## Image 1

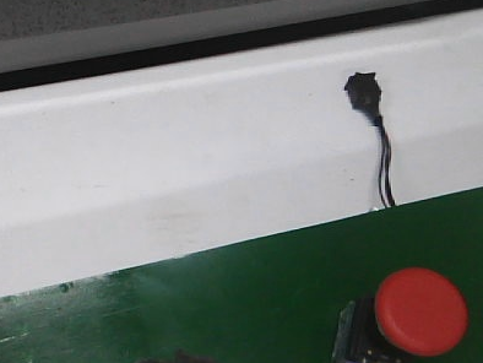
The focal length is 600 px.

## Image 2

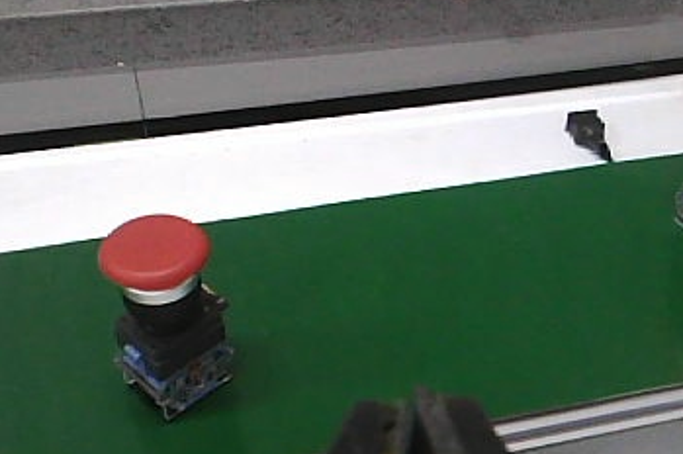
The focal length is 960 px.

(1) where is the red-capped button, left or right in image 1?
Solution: Right.
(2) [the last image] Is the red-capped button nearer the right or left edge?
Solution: Left.
